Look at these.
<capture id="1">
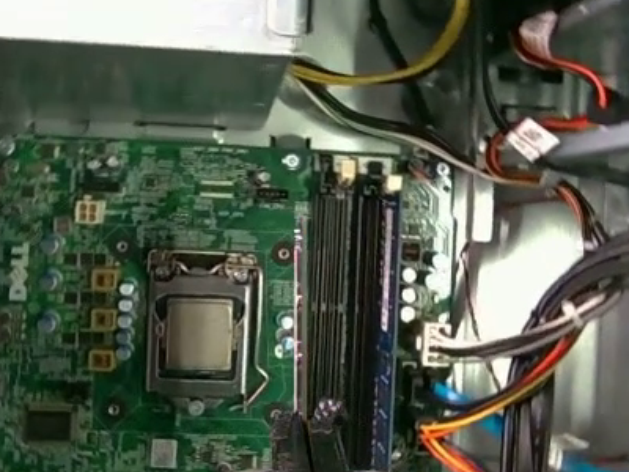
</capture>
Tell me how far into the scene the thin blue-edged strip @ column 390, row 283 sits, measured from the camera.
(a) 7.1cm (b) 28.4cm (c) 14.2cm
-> b
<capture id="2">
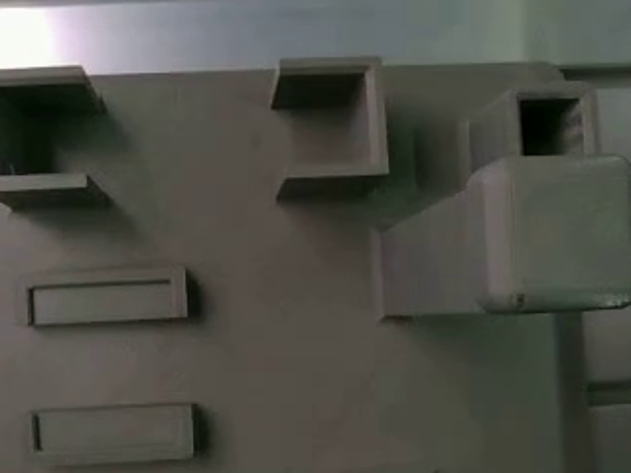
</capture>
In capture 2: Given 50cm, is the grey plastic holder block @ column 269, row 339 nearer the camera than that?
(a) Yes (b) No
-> a
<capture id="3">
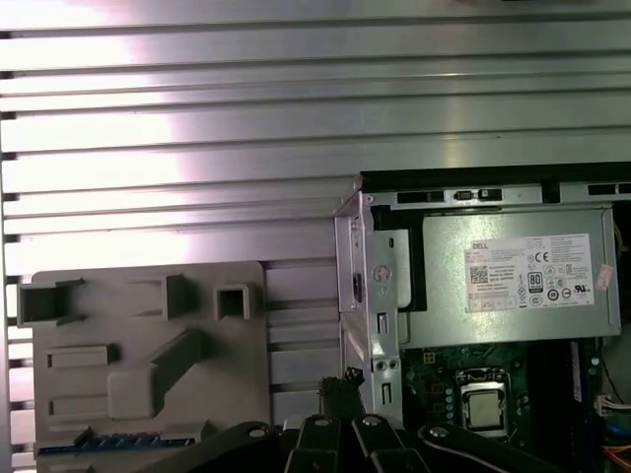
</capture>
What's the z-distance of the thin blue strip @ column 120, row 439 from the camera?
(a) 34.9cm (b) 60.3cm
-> a
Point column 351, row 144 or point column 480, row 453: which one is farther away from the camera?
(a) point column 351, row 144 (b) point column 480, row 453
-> a
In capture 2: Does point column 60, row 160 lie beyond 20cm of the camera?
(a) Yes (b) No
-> a
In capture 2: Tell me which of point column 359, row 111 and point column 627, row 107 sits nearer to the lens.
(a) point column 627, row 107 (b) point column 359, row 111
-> b
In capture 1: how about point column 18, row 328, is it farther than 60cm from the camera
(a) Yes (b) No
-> b
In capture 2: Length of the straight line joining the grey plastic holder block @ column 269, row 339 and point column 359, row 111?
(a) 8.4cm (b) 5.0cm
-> a
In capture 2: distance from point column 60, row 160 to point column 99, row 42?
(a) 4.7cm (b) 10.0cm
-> a
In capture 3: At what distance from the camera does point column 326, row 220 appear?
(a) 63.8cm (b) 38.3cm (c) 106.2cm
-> b
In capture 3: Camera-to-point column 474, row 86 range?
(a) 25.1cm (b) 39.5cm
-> b
